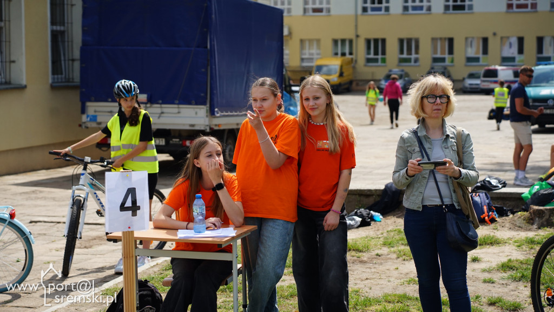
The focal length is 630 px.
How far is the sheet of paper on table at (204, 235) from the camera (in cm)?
390.6
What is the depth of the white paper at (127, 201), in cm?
367.2
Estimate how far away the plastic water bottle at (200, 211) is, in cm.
405.1
